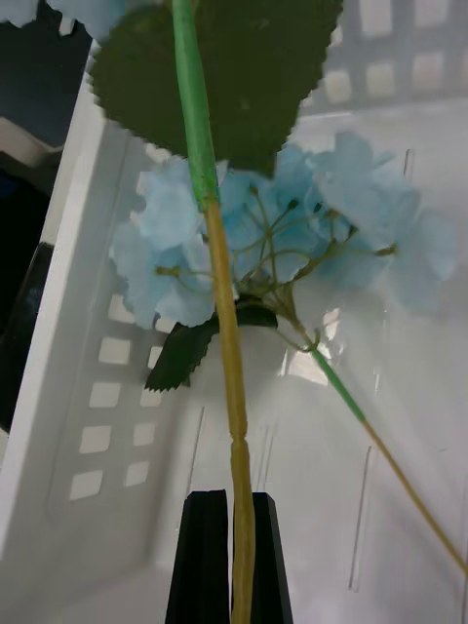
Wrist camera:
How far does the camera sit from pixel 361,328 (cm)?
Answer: 23.3 cm
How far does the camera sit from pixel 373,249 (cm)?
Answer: 20.8 cm
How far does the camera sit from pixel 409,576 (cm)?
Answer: 19.8 cm
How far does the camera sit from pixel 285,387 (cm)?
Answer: 24.6 cm
